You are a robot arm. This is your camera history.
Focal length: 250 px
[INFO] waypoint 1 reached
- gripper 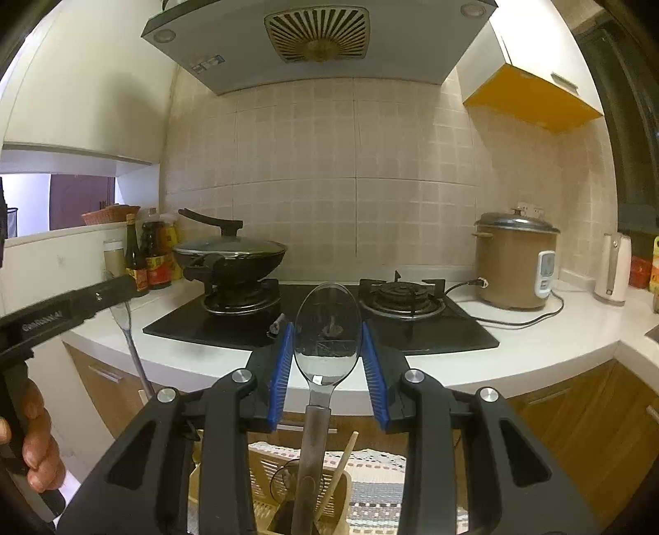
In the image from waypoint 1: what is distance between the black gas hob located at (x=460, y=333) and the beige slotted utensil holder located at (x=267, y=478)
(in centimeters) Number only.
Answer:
41.7
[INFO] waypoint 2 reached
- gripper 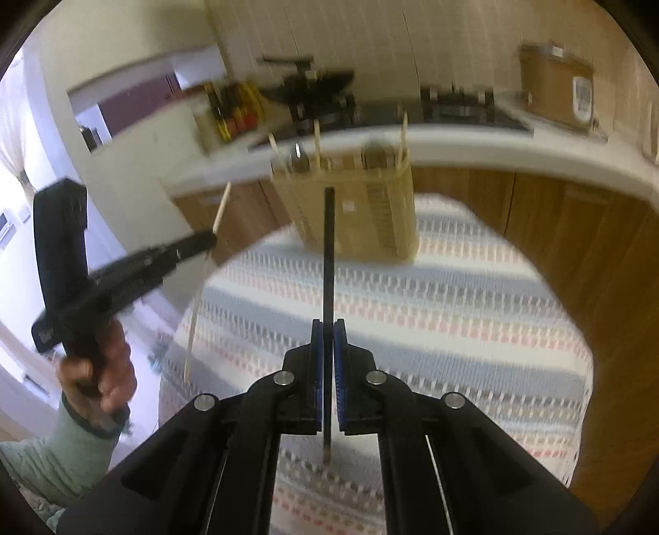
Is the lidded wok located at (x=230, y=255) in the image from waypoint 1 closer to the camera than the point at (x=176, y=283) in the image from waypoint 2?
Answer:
Yep.
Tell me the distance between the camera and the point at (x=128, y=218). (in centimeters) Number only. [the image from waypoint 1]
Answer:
63.1
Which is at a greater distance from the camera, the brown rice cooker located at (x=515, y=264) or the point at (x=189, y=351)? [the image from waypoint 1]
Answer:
brown rice cooker located at (x=515, y=264)
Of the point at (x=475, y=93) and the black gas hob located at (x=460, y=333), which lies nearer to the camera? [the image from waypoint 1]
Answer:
black gas hob located at (x=460, y=333)
